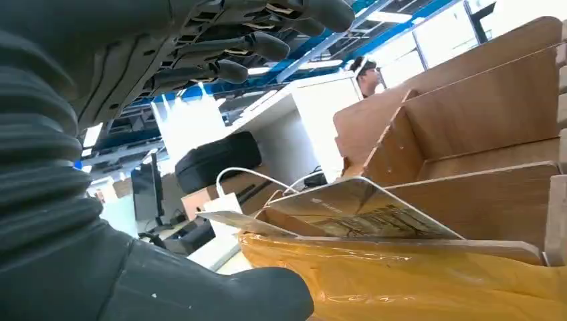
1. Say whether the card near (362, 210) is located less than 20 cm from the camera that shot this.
Yes
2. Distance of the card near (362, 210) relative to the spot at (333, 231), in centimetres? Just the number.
3.4
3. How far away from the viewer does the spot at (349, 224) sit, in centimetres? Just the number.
11.9
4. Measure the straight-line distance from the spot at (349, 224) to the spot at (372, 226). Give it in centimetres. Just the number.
1.0
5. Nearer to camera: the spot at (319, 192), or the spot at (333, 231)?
spot at (319, 192)
